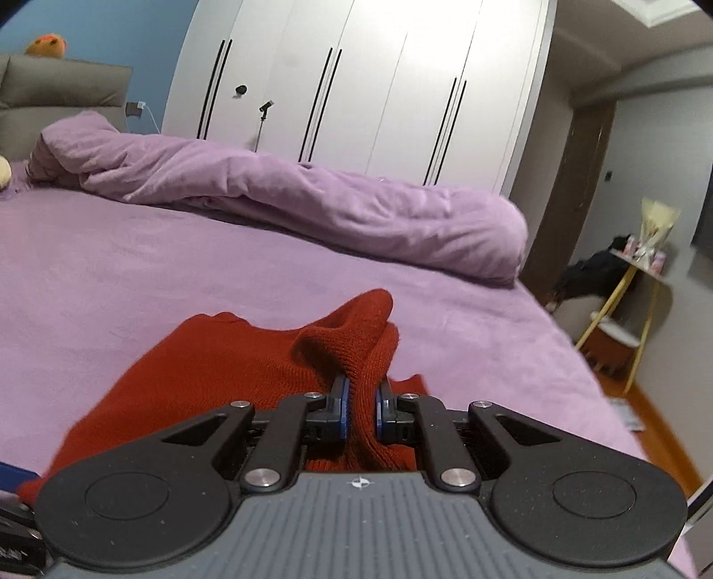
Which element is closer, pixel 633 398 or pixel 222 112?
pixel 633 398

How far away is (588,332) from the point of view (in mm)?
1540

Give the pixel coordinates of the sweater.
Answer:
[357,352]

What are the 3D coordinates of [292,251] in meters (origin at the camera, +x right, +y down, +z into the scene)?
(-0.132, -0.102, 0.644)

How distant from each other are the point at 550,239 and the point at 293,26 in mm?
3060

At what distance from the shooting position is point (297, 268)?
566 millimetres

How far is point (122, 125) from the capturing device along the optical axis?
1.358 meters

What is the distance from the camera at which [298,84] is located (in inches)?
69.51

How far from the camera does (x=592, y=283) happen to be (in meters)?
1.758

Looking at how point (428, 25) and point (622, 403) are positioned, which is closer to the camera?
point (622, 403)

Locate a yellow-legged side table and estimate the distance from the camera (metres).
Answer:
(628,278), 1.444 metres

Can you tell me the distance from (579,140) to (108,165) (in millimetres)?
3925

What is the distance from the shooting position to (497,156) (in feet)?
5.911

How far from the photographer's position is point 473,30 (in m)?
1.486

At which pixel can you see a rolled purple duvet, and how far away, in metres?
(312,209), 0.709 metres

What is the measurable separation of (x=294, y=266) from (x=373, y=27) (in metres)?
1.960

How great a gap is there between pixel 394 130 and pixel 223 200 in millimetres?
1471

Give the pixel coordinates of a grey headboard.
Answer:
(58,87)

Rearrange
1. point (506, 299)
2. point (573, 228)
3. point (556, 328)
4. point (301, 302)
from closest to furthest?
point (301, 302) < point (556, 328) < point (506, 299) < point (573, 228)

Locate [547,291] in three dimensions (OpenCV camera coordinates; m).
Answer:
(1.776, -0.112, 2.788)

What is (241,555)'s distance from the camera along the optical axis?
0.036 metres
